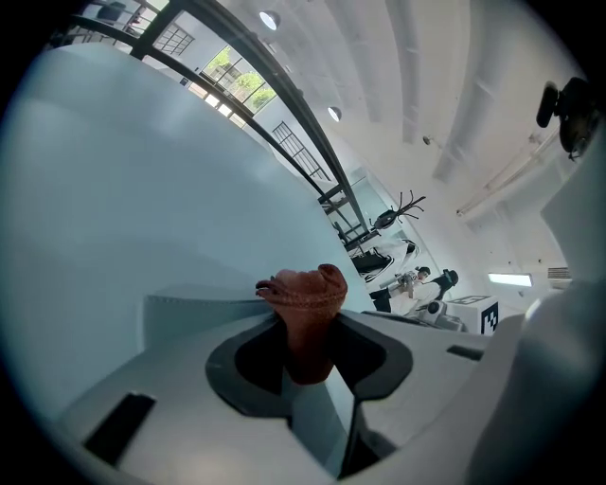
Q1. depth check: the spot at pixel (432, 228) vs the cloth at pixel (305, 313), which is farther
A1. spot at pixel (432, 228)

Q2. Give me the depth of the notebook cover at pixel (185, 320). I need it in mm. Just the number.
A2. 66

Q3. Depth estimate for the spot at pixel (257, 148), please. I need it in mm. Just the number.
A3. 461

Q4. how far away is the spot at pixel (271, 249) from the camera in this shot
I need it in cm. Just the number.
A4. 20.7

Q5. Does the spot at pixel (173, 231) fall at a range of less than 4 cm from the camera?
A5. No.

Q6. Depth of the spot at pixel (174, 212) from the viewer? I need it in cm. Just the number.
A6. 10.6

